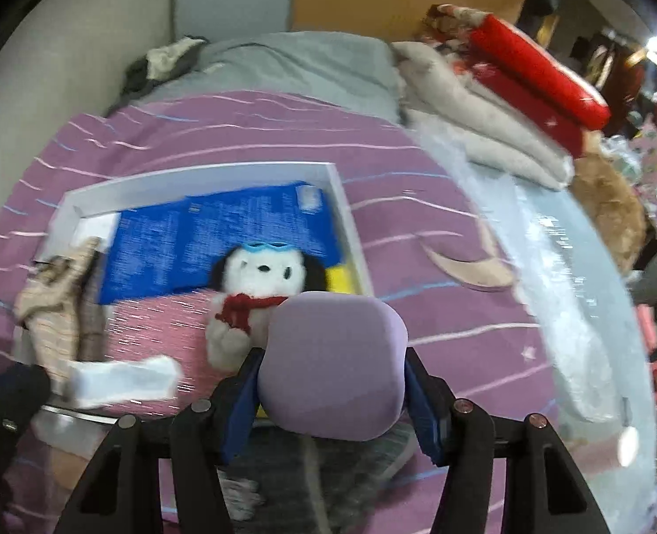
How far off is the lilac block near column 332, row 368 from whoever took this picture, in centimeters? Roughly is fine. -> That's 10 centimeters.
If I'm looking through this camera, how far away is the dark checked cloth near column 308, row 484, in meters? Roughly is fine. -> Roughly 0.08 meters.
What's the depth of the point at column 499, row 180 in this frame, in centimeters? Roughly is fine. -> Roughly 31 centimeters.
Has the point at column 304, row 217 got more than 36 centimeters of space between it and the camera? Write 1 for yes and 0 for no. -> 0
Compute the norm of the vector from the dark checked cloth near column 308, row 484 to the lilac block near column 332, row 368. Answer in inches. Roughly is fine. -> approx 2 inches
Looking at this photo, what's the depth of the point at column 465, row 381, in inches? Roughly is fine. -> Around 6 inches.
